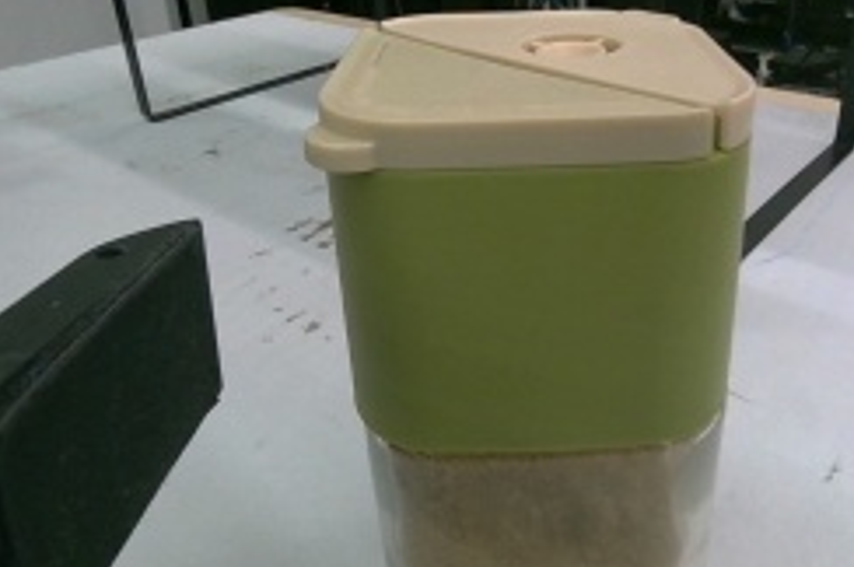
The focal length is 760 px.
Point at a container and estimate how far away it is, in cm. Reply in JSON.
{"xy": [530, 138], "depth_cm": 9.1}
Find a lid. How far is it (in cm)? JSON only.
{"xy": [533, 89], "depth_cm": 10.1}
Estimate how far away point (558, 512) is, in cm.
11.7
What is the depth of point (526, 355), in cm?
10.3
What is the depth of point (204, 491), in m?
0.202
